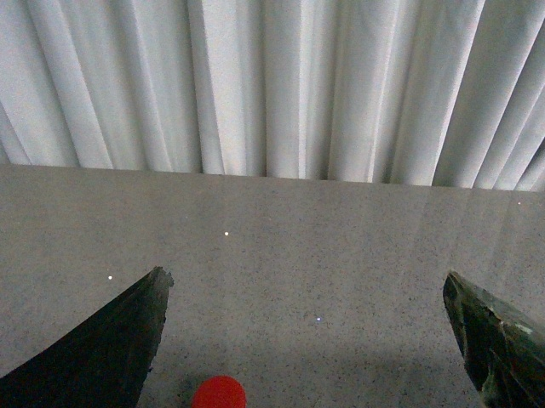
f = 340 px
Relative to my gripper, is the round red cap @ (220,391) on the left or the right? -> left
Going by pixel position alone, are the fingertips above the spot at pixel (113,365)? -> yes
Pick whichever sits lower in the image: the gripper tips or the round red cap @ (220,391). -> the round red cap @ (220,391)
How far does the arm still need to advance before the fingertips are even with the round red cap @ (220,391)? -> 2.5 inches
